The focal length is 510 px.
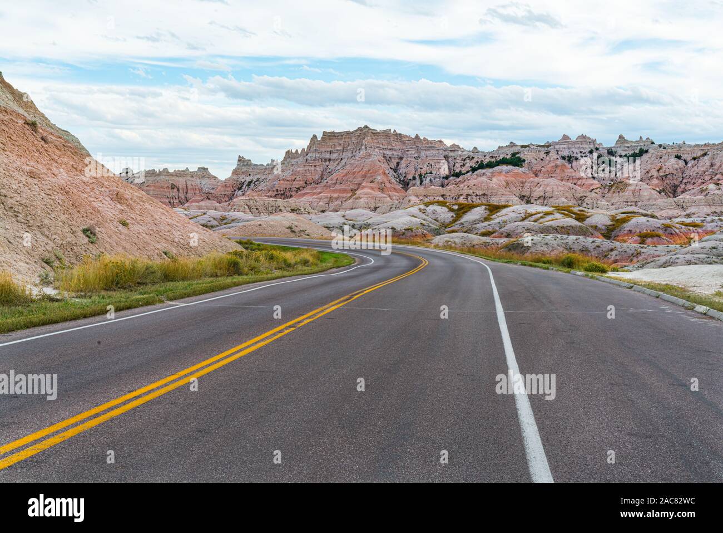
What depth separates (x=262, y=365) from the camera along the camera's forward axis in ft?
23.1

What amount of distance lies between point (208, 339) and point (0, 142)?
1847 cm

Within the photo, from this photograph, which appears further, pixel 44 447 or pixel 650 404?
pixel 650 404

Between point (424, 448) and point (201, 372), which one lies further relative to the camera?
point (201, 372)

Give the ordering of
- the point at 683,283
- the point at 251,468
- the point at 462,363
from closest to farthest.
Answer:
the point at 251,468
the point at 462,363
the point at 683,283

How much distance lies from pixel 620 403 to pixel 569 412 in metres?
0.75

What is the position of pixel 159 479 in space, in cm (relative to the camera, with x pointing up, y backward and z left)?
(-160, -382, 151)

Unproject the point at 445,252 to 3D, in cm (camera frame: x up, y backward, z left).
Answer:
(133, -4862, -799)

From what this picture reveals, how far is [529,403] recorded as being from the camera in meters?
5.62

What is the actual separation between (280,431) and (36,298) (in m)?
10.9

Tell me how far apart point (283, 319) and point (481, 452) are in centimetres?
714

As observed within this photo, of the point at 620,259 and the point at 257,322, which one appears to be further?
the point at 620,259

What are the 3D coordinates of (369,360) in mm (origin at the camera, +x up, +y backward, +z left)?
(-1371, -7469, -110)

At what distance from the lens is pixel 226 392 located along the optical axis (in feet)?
19.1

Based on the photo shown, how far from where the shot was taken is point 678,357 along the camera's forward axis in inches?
313

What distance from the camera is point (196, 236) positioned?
2845 cm

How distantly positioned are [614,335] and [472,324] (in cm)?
266

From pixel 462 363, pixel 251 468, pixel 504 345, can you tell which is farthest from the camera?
pixel 504 345

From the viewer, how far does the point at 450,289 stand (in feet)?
58.1

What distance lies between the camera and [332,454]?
13.9 feet

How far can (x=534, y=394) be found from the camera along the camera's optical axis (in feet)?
19.5

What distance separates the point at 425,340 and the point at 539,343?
6.41 feet

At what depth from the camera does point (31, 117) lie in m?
25.3
